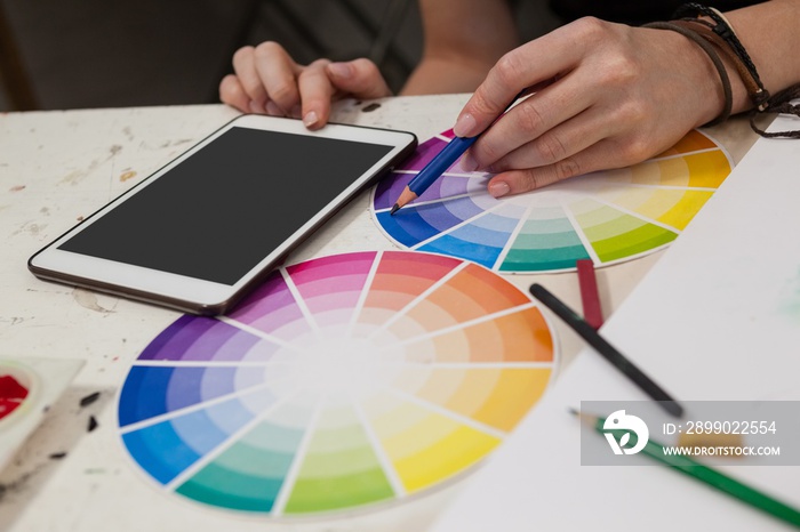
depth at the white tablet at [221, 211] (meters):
0.607
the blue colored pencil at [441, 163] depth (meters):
0.612
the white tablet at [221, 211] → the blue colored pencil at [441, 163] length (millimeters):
127
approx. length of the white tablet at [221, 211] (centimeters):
22.2
